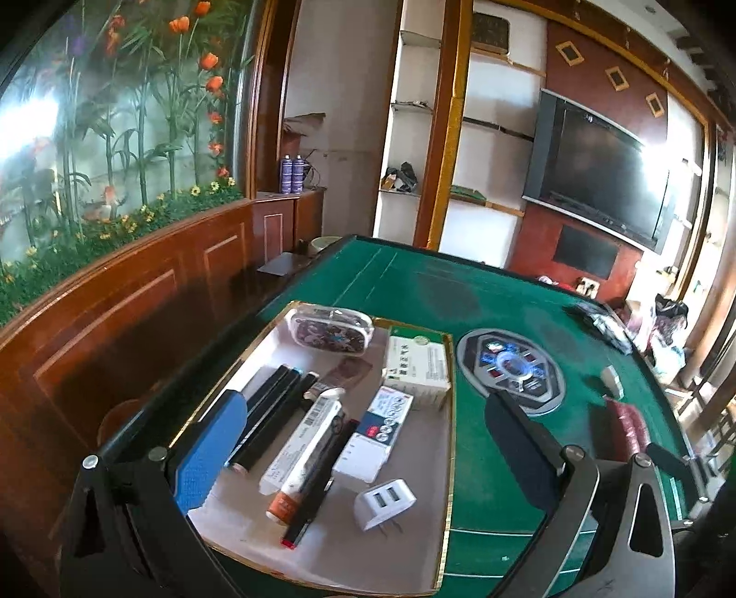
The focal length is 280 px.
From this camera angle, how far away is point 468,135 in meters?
1.328

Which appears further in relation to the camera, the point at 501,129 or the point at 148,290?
the point at 501,129

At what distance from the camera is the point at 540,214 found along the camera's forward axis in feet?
4.644

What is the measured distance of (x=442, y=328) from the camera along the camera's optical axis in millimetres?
453

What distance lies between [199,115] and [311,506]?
131.8cm

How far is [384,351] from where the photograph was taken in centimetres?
33.5

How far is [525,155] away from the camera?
4.226ft

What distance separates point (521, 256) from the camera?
62.23 inches

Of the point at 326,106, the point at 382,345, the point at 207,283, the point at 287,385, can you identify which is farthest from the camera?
the point at 326,106

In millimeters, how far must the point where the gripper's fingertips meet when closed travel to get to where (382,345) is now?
235

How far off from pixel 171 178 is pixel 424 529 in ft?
4.054

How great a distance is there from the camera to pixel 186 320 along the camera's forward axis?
3.287 feet

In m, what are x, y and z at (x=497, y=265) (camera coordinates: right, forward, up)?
(0.847, 1.674, 0.281)

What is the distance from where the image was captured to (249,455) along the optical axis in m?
0.215

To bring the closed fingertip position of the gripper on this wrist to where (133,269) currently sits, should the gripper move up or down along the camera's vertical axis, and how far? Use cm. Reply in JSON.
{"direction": "up", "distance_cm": 16.4}

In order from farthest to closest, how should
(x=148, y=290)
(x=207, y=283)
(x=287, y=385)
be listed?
1. (x=207, y=283)
2. (x=148, y=290)
3. (x=287, y=385)

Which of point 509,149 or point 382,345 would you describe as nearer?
point 382,345

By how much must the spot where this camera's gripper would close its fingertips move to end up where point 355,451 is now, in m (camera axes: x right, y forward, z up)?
(-0.009, 0.083, -0.083)

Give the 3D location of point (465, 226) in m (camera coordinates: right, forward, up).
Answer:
(0.601, 1.601, 0.503)

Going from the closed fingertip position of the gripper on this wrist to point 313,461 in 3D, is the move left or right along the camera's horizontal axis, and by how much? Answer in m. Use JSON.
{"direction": "left", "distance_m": 0.046}

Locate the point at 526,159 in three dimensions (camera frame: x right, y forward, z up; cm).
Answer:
(93.7, 130.0, 87.7)

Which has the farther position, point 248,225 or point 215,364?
point 248,225

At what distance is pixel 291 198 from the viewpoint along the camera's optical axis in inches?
54.62

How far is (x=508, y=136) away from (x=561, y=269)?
0.913 meters

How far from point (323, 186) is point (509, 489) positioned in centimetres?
185.2

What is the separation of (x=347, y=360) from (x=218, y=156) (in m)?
1.207

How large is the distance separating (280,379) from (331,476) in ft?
0.424
